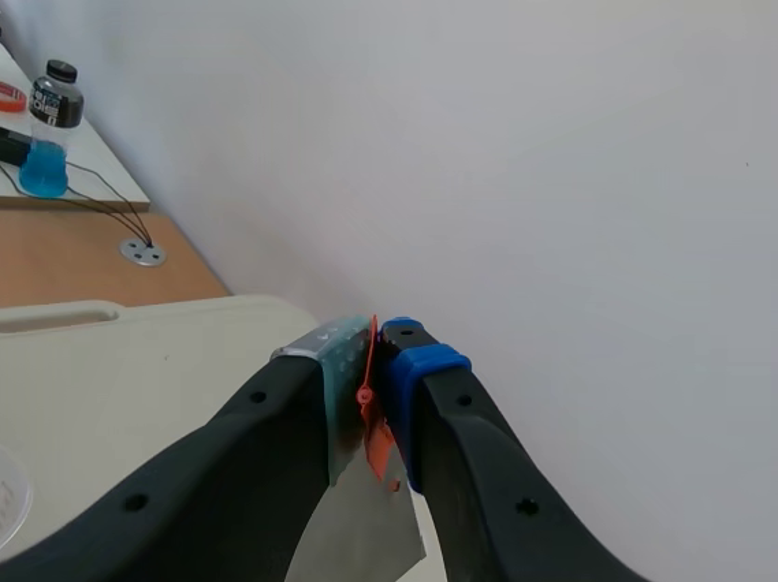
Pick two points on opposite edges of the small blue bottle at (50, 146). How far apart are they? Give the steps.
Actual size ≈ 22.7 cm
Edges: (44, 197), (62, 61)
Size in pixels = sqrt((62 - 44)^2 + (197 - 61)^2) = 137 px
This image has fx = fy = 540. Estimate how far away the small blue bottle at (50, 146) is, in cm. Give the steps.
Depth = focal length * actual size / size in pixels = 540 * 22.7 / 137 = 89.5 cm
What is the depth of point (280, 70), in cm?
81.9
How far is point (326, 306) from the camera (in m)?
0.852
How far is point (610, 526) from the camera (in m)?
0.628
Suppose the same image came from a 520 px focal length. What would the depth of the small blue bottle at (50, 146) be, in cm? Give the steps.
Depth = focal length * actual size / size in pixels = 520 * 22.7 / 137 = 86.2 cm
